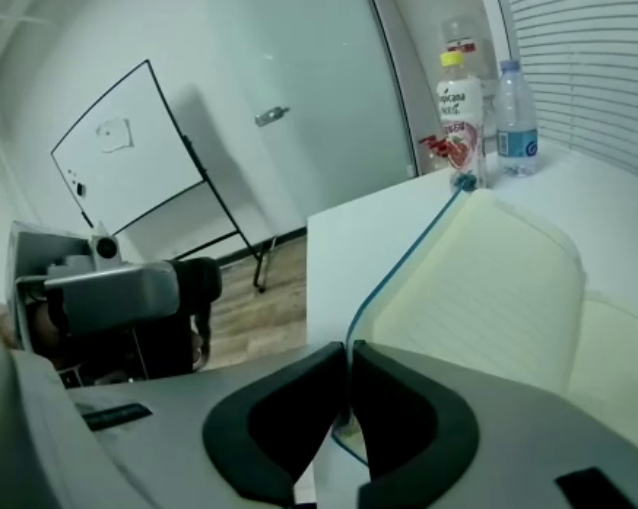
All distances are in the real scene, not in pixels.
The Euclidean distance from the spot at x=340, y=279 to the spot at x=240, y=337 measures 1.3 m.
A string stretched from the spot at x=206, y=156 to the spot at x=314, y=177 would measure 0.9 m.
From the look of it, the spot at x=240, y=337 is 1.4 m from the camera.
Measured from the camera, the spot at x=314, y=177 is 1.4 m away.
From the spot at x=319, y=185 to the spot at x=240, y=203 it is 0.7 m.
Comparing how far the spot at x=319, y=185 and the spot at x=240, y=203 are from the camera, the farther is the spot at x=240, y=203.
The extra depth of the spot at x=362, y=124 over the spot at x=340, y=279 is 0.9 m.
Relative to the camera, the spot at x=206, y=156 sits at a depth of 1.5 m.
